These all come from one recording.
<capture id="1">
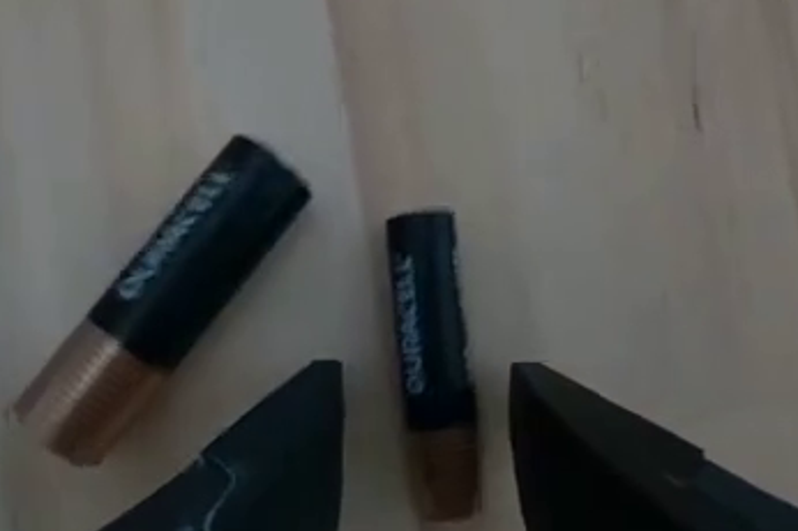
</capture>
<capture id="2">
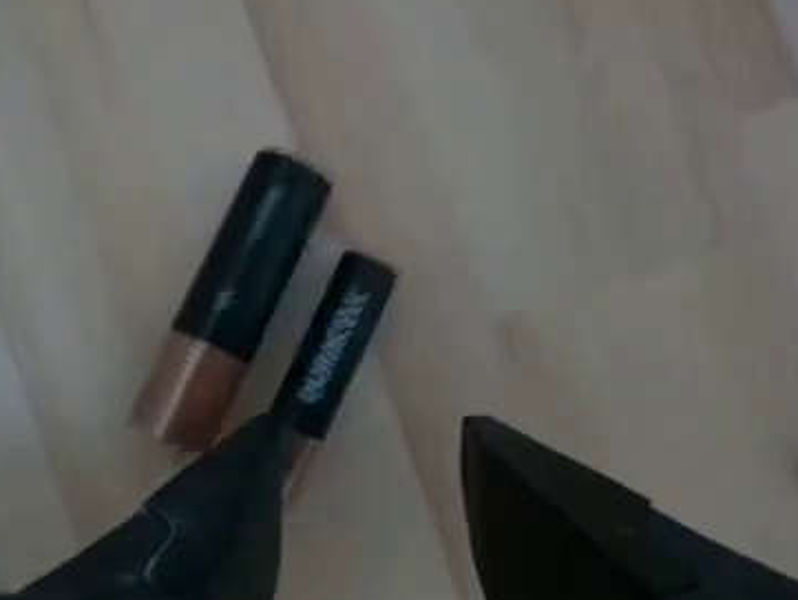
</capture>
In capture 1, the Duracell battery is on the left.
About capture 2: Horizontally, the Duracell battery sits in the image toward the left.
